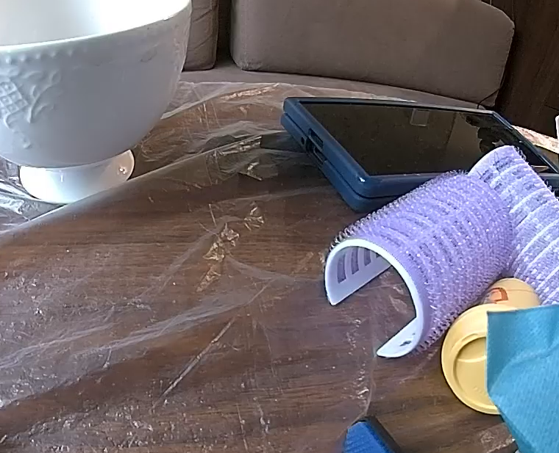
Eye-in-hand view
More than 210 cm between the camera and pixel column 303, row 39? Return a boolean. false
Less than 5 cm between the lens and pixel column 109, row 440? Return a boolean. false
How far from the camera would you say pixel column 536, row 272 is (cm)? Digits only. 14.3
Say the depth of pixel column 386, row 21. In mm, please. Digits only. 1165
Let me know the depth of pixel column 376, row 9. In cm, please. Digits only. 113.6
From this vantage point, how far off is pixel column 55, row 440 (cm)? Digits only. 9.0
